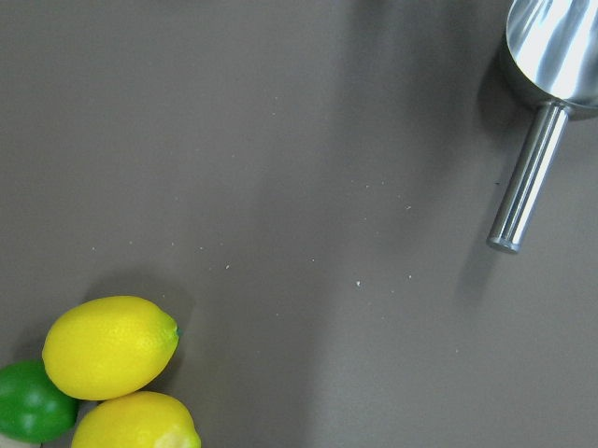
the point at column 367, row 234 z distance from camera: 31.7 cm
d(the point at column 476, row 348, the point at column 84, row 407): 29.1 cm
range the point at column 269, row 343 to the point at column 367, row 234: 10.9 cm
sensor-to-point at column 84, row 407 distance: 32.2 cm
